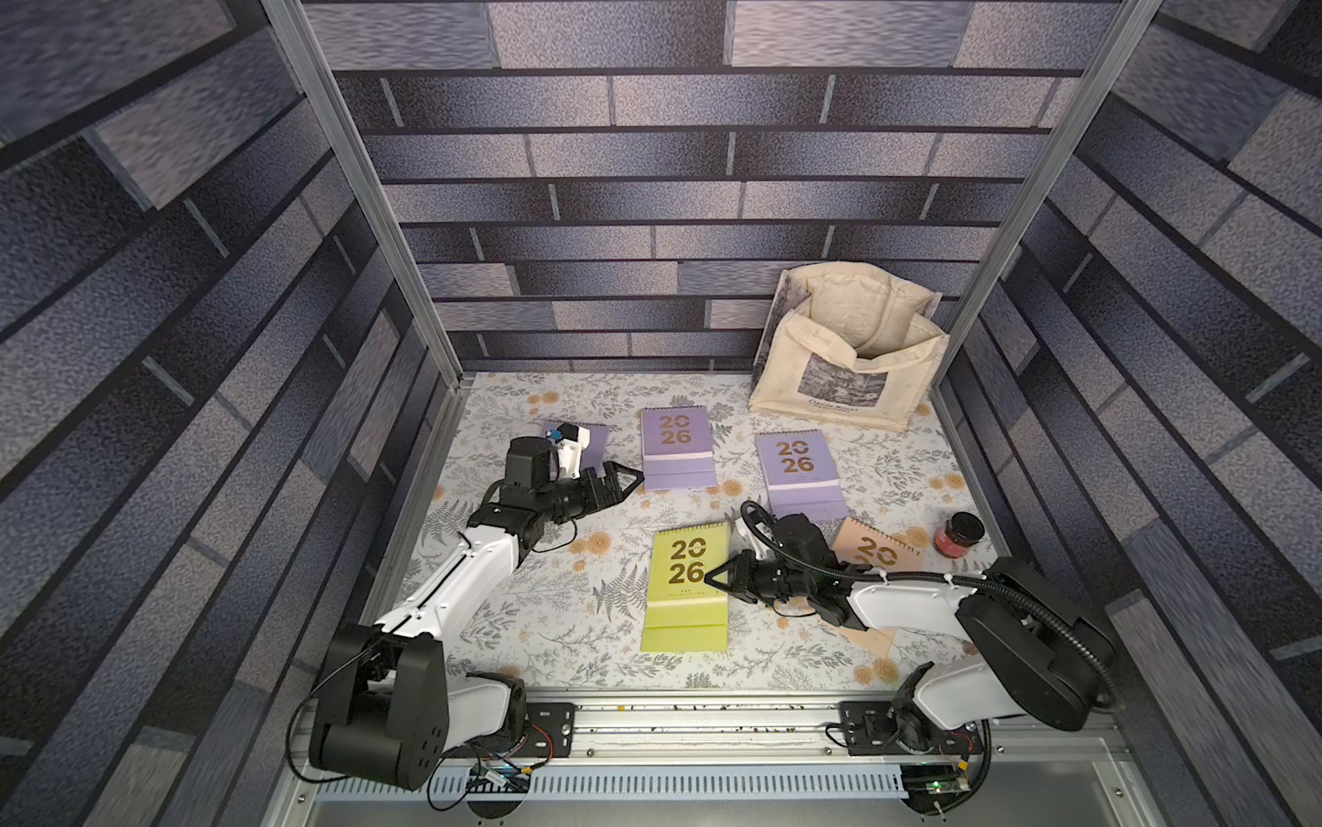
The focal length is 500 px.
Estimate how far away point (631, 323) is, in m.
1.17
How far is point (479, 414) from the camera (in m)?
1.16
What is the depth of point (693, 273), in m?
1.07
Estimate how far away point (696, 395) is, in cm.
119.6
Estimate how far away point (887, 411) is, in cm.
109.6
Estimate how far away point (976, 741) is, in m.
0.74
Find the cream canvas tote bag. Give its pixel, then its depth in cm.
(853, 341), 115.0 cm
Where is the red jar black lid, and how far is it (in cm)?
(957, 534), 87.9 cm
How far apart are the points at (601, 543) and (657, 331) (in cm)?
51.4
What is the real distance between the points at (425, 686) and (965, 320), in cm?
119.7
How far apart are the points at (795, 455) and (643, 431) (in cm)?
33.4
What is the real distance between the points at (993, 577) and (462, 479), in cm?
93.4
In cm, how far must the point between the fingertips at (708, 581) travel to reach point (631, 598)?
14.3
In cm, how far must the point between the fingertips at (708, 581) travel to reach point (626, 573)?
15.8
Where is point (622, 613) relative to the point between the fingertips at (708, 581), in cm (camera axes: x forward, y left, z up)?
1.4, 14.7, -6.1
